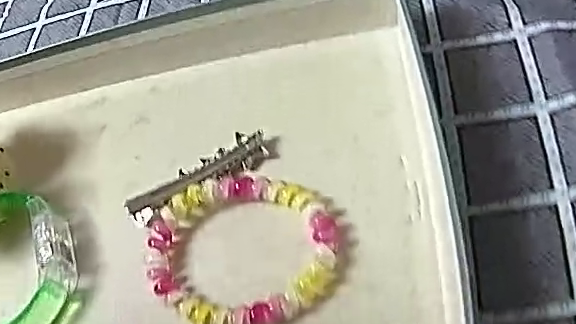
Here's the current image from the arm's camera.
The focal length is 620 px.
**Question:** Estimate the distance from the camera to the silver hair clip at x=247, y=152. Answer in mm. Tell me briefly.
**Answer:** Maybe 251 millimeters.

